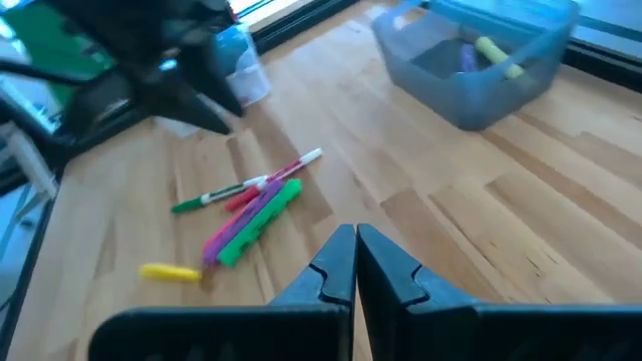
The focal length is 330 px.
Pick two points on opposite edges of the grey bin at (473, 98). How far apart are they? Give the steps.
Actual size ≈ 19.2 cm
Opposite edges: (385, 65), (559, 65)
Size in pixels = 559 − 385 = 174 px
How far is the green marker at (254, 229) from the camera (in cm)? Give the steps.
Actual size ≈ 12.0 cm
Opposite edges: (222, 263), (300, 182)
Size in pixels = √((300 − 222)² + (263 − 182)²) = 112 px
Distance = focal length × actual size / size in pixels = 330 × 12.0 / 112 = 35.4 cm
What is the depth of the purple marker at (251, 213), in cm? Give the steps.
Actual size ≈ 12.3 cm
Opposite edges: (204, 263), (283, 181)
Size in pixels = √((283 − 204)² + (263 − 181)²) = 114 px
Distance = focal length × actual size / size in pixels = 330 × 12.3 / 114 = 35.6 cm
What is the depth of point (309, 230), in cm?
34.3
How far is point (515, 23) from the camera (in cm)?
38.7
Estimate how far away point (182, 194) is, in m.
0.453
